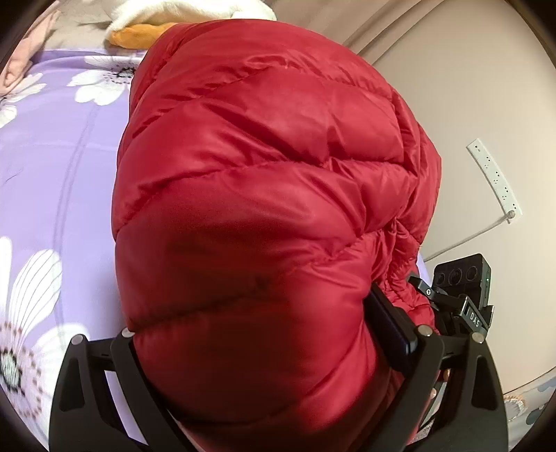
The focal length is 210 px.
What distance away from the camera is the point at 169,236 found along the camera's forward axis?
50 mm

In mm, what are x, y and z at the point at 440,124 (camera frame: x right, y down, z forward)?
(908, -578, 840)

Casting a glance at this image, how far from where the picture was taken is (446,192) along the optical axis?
83.4 centimetres

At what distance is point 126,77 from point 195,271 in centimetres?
44.7

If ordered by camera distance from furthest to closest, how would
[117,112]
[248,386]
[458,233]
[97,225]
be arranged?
1. [458,233]
2. [117,112]
3. [97,225]
4. [248,386]

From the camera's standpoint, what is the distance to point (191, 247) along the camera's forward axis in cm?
4.9

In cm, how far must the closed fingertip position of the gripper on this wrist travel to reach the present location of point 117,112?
33.0

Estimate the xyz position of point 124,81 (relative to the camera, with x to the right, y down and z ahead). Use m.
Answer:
(-0.283, -0.269, 0.243)

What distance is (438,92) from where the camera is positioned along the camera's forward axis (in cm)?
81.1

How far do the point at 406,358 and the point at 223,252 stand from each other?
0.260ft

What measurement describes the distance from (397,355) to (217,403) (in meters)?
0.070

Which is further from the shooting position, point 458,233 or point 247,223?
point 458,233

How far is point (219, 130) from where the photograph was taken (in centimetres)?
5.1

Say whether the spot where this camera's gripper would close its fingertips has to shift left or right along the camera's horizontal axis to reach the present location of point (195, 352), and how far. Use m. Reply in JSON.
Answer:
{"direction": "left", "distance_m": 0.023}

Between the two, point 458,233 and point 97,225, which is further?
point 458,233

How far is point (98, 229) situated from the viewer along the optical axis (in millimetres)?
159

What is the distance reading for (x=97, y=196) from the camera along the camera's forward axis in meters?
0.169

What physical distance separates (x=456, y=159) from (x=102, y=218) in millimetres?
1309

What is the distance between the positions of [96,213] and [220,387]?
21.8 cm

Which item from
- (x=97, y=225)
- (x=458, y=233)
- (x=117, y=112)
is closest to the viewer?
(x=97, y=225)

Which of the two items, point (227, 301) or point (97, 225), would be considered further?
point (97, 225)

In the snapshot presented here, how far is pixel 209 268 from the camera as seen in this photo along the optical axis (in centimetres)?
5.0

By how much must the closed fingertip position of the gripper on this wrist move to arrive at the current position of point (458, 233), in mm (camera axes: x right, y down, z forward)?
(885, -9, 644)

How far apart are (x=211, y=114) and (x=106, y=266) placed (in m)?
0.190

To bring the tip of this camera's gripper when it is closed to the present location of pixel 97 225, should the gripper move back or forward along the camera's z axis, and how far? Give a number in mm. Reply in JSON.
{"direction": "forward", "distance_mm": 29}

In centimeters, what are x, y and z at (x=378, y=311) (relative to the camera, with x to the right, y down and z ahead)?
(4.4, 3.7, 8.2)

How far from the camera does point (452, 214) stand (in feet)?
2.640
